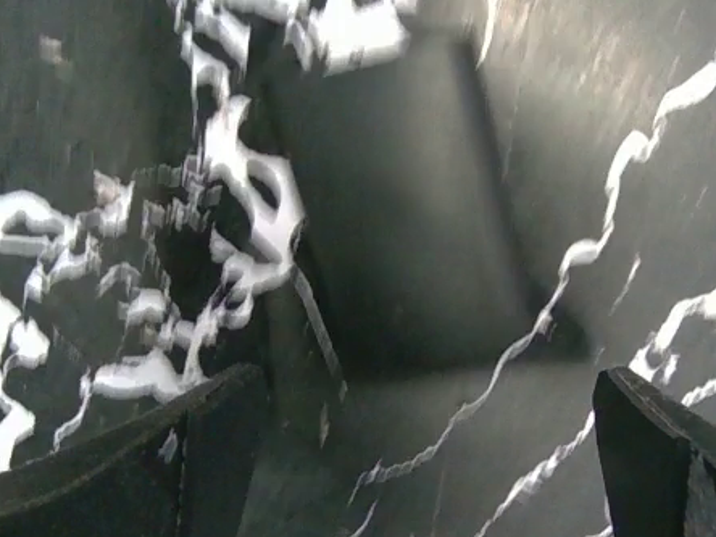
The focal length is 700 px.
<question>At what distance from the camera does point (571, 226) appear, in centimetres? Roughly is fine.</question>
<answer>14 cm.</answer>
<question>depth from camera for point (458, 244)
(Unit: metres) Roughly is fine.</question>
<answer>0.14 m.</answer>
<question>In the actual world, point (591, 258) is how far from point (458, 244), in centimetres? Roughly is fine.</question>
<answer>3 cm.</answer>
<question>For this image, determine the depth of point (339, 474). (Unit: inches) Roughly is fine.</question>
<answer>7 in.</answer>
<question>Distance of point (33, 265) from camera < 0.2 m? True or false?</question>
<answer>True.</answer>
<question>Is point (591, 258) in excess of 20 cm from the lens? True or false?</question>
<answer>False.</answer>
